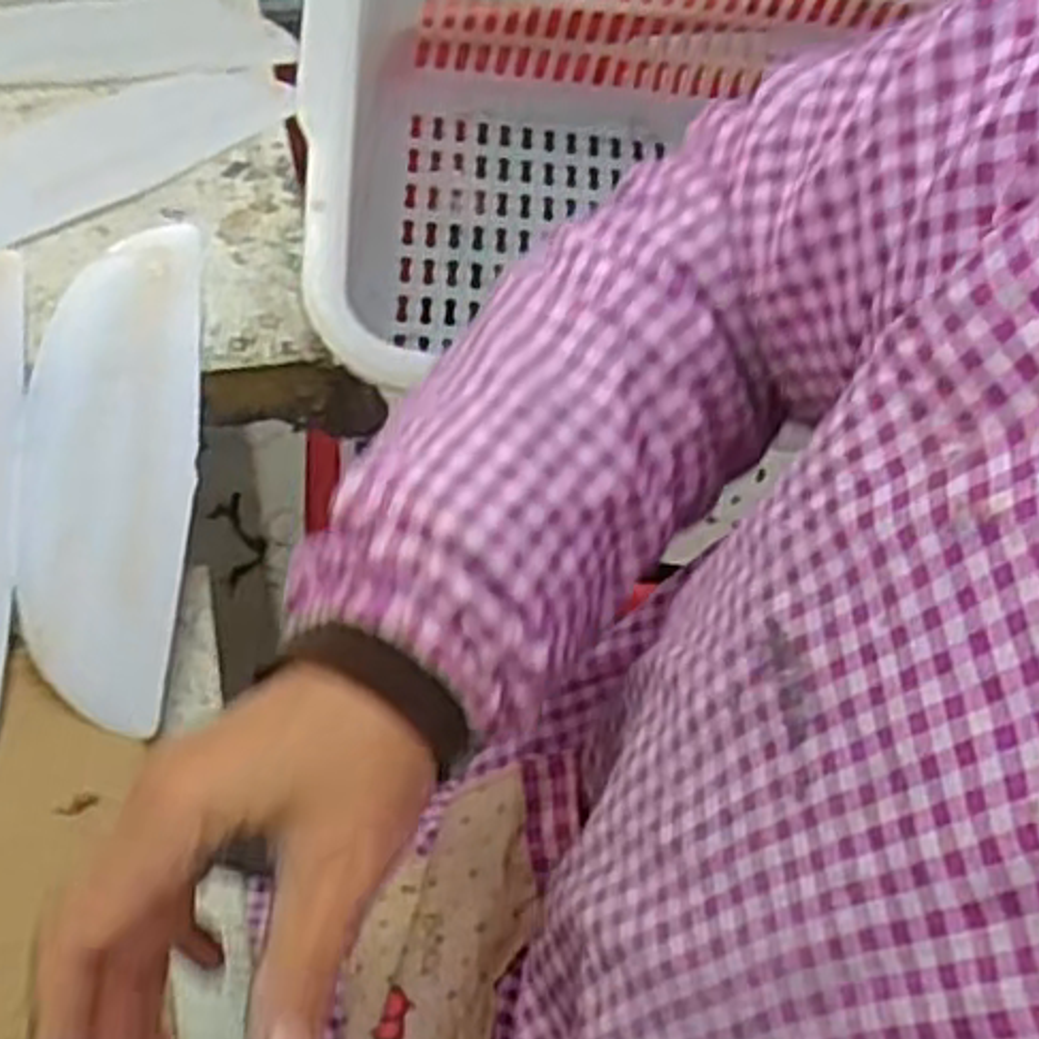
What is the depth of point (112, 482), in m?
0.526
